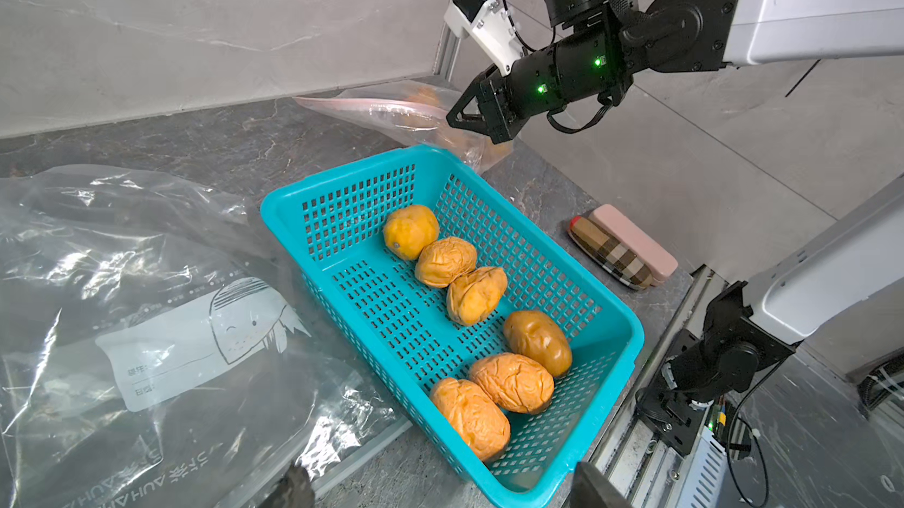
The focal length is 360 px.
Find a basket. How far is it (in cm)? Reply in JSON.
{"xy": [326, 215], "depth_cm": 41.1}
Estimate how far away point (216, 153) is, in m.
0.509
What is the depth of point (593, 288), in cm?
41.6
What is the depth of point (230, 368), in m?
0.347
